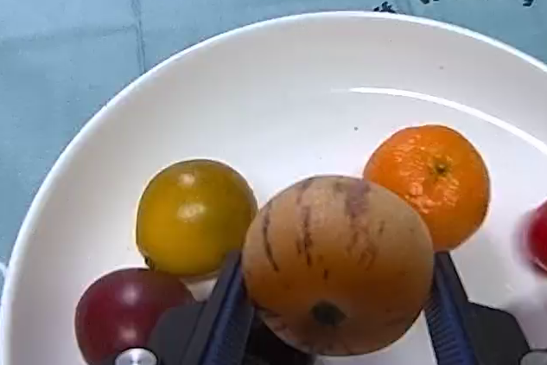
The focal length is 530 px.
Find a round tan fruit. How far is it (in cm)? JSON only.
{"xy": [337, 267], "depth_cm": 9.7}
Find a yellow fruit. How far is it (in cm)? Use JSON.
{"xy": [194, 217], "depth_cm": 15.7}
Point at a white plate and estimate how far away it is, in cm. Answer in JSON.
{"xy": [302, 73], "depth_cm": 21.8}
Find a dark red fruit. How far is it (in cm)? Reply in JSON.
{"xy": [125, 315], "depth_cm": 13.6}
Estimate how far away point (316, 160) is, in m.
0.21
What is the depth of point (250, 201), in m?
0.17
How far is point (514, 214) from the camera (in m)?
0.21
